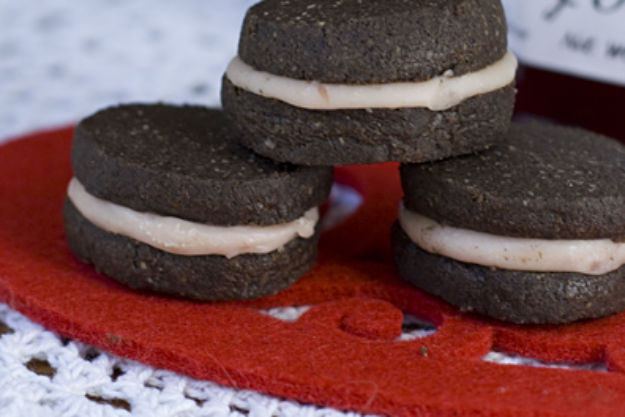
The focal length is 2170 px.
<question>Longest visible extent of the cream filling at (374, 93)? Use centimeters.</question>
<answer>4.1 cm</answer>
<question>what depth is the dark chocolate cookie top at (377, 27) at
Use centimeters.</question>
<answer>31.6 cm</answer>
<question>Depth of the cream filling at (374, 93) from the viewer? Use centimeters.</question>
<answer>31.4 cm</answer>
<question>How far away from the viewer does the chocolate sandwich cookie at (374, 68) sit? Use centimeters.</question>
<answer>31.5 cm</answer>
